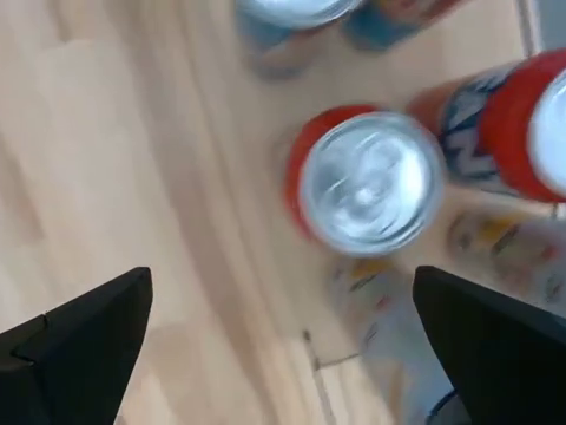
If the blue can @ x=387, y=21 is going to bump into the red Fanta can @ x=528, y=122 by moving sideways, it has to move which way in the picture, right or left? right
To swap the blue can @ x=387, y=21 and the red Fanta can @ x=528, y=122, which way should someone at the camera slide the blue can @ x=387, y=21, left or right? right
